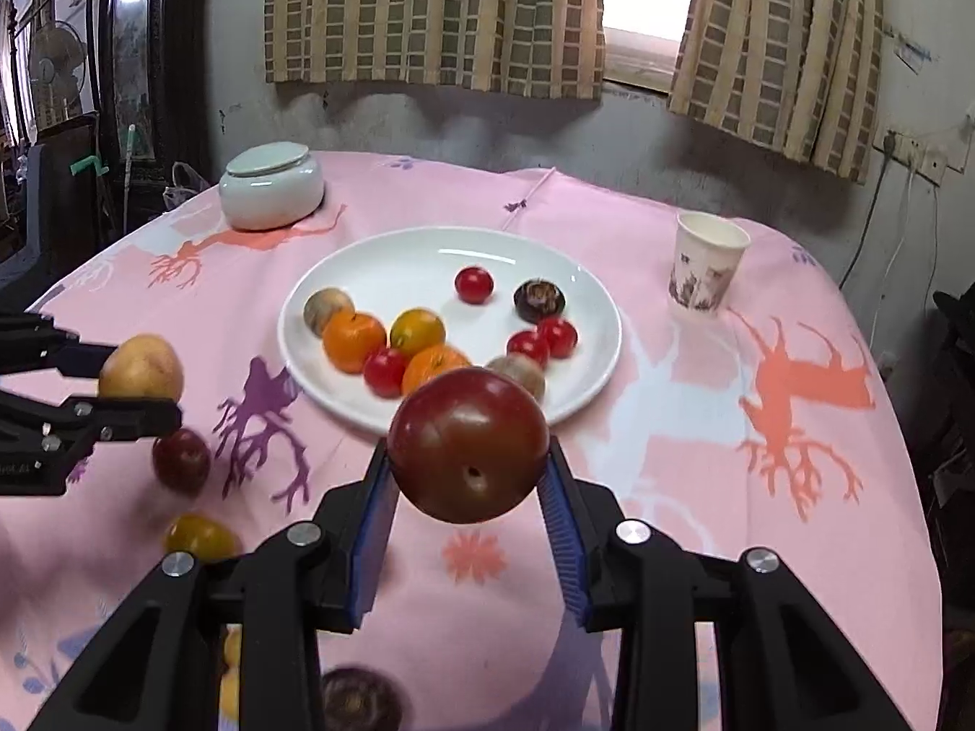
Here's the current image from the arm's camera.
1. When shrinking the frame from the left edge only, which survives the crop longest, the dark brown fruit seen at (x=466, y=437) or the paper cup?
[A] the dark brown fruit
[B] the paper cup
B
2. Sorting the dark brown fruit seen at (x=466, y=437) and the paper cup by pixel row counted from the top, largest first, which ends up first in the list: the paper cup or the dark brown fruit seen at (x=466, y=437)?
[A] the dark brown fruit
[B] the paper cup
A
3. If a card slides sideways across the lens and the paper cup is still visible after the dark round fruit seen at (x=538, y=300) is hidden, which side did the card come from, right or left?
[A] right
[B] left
B
